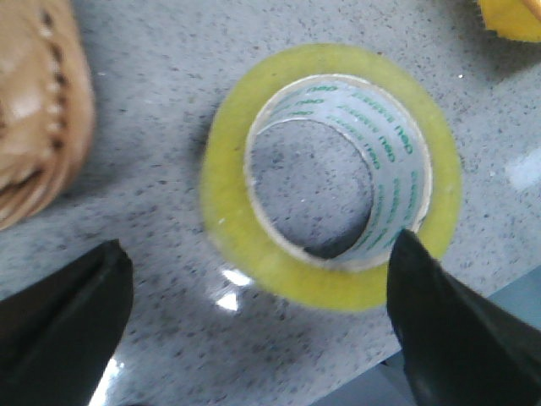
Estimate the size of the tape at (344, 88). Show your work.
True span: about 10.9 cm
Edges: (306, 304), (360, 49)
Span in the image = sqrt((360 - 306)^2 + (304 - 49)^2) = 261 px
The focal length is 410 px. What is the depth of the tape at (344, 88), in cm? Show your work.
Depth = focal length * true span / span in the image = 410 * 10.9 / 261 = 17.1 cm
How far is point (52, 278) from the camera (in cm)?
8.0
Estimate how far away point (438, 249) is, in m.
0.169
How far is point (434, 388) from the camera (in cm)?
8.7
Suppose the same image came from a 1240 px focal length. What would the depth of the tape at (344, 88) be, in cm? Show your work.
Depth = focal length * true span / span in the image = 1240 * 10.9 / 261 = 51.8 cm
